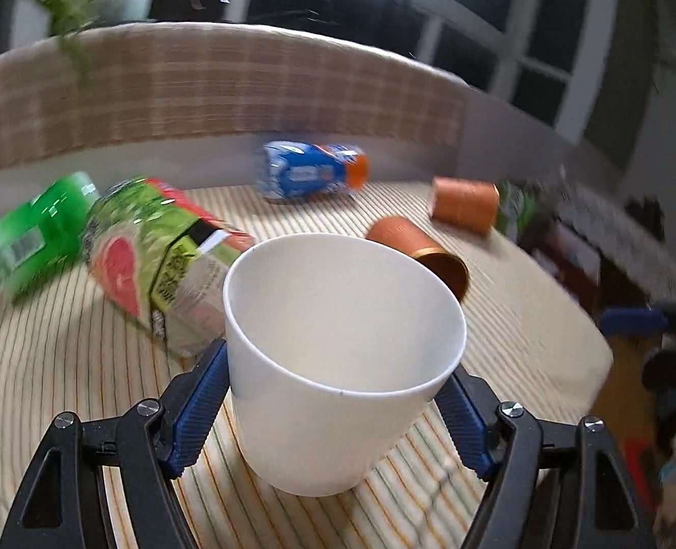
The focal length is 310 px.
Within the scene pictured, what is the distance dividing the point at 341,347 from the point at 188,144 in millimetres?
302

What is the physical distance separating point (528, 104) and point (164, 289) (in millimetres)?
2233

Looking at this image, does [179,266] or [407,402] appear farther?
[179,266]

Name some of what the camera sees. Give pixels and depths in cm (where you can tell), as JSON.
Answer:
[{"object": "white cup", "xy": [341, 369], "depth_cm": 15.3}, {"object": "green packet", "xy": [35, 236]}, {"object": "striped tablecloth", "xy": [46, 389]}]

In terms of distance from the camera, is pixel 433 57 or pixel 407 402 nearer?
pixel 407 402

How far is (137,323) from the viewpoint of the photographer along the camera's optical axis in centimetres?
18.3

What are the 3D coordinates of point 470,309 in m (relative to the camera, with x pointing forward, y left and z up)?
(0.282, -0.127, -0.034)

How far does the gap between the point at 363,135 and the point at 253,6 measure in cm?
84.0

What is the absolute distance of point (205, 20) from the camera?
71.9 cm

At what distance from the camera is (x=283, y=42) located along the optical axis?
28.3 centimetres

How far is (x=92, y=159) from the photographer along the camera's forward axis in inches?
9.97

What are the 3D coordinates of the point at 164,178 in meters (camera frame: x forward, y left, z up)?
(0.323, 0.207, 0.114)

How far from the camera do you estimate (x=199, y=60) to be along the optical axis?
0.251 meters

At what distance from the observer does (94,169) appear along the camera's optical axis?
26.2 cm

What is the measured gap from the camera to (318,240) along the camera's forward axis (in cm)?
12.6

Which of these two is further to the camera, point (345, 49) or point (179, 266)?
point (345, 49)

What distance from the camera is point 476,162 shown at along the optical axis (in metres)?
0.614

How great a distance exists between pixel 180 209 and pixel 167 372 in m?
0.099
